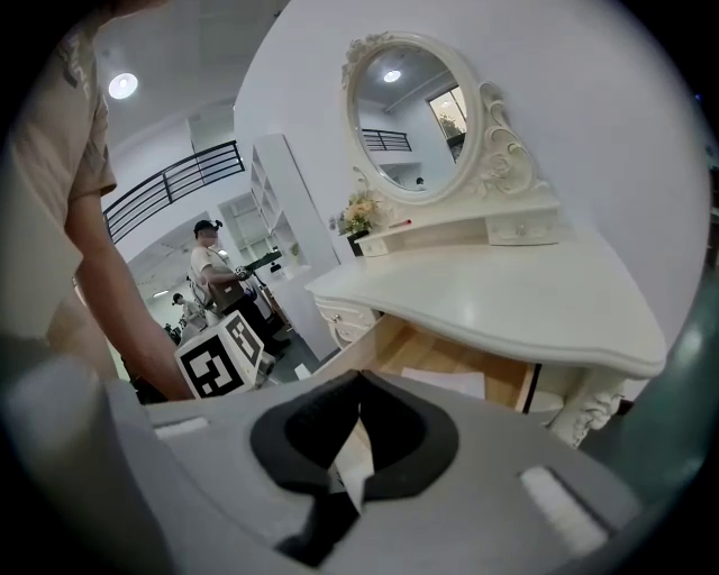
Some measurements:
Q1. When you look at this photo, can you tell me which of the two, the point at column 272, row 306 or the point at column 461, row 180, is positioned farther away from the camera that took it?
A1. the point at column 272, row 306

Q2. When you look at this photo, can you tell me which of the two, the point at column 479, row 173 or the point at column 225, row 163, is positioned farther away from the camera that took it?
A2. the point at column 225, row 163

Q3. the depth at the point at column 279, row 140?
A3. about 1.1 meters

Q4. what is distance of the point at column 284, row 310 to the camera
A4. about 1.3 meters

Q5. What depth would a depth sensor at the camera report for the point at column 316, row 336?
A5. about 1.4 meters

